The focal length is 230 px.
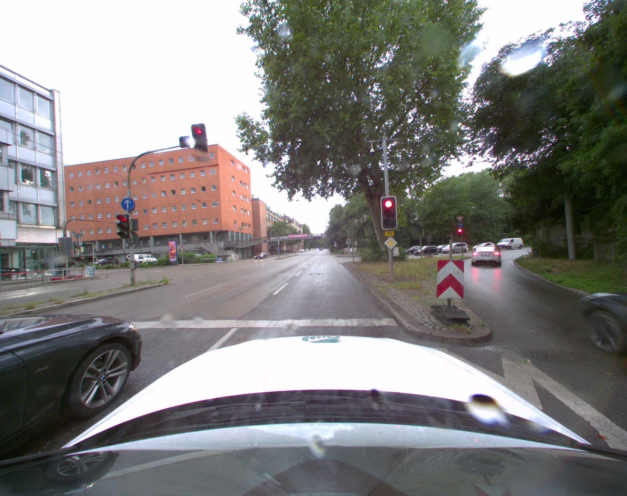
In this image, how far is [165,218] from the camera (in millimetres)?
58778

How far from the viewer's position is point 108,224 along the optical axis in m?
61.5

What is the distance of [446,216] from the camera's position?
5273cm

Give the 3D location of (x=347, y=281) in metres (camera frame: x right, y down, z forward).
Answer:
(1.37, 1.58, 10.89)

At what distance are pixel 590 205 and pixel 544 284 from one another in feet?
48.2

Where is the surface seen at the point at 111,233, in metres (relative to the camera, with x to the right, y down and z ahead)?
(-54.10, -3.37, 61.40)

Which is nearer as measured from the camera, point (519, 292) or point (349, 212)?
point (519, 292)

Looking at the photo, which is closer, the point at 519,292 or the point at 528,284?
the point at 519,292

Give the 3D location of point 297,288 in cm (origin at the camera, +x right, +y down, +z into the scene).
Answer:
(-82, 161, 921)

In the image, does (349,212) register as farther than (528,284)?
Yes

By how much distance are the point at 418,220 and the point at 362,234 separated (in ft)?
51.5

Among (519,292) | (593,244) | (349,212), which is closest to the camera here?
(519,292)

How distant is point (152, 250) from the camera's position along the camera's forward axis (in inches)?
2327

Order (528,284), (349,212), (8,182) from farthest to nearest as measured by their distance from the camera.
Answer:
(349,212)
(8,182)
(528,284)

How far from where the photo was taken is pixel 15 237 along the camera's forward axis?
17.7 metres

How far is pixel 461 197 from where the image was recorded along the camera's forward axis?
53748mm

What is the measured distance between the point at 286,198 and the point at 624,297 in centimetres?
1720

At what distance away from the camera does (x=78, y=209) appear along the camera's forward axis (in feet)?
207

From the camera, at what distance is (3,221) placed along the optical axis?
675 inches

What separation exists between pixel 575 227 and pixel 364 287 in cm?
1643

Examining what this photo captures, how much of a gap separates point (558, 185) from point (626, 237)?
26.0 ft

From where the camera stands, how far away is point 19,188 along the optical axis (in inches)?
821

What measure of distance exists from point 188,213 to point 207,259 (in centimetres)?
1907
